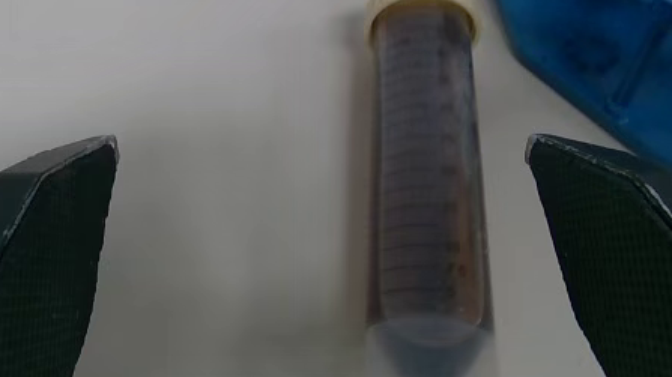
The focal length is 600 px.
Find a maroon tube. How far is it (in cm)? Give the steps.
Pixel: (430, 236)
Endpoints: (368, 201), (482, 194)
Apparent size = sqrt((482 - 368)**2 + (201 - 194)**2) = 114 px
True size ~ 2.6 cm
Depth = focal length * true size / apparent size = 600 * 2.6 / 114 = 13.7 cm
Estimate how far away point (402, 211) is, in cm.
13.6
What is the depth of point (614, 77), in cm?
17.6
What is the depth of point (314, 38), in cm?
20.5
